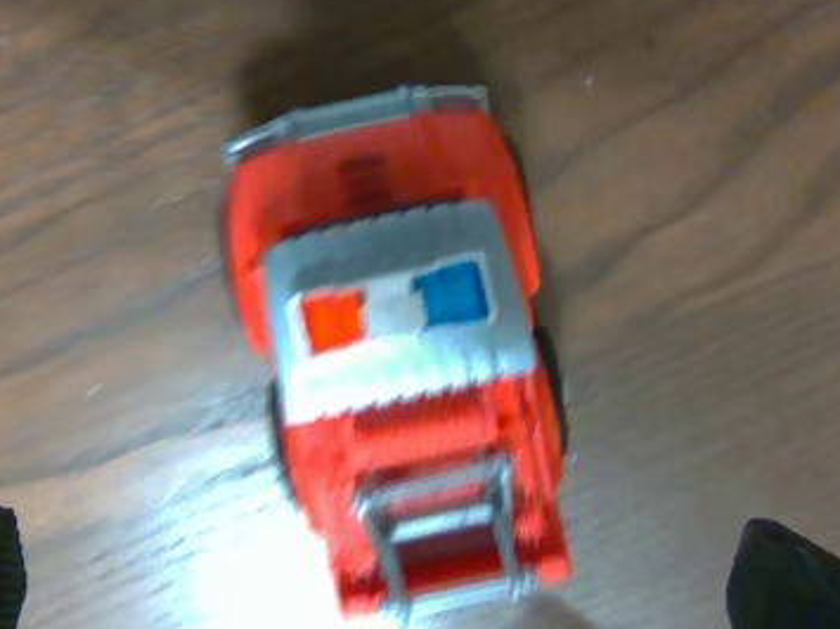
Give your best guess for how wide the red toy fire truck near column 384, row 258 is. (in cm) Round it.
Something like 4 cm.

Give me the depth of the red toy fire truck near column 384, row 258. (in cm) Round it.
Roughly 12 cm from the viewpoint.

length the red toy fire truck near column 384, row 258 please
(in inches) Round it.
Estimated 4 in.

